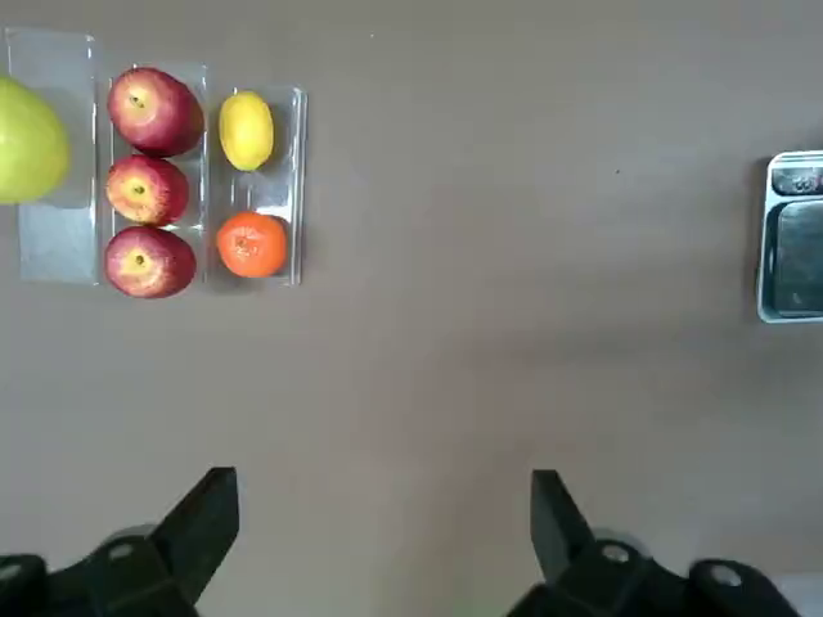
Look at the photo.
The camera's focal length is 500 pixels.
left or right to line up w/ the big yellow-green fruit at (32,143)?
left
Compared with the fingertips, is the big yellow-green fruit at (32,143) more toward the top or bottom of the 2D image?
top
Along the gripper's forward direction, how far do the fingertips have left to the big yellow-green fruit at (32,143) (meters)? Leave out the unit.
0.268
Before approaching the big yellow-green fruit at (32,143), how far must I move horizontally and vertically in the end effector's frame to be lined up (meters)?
0.310 left, then 0.159 up
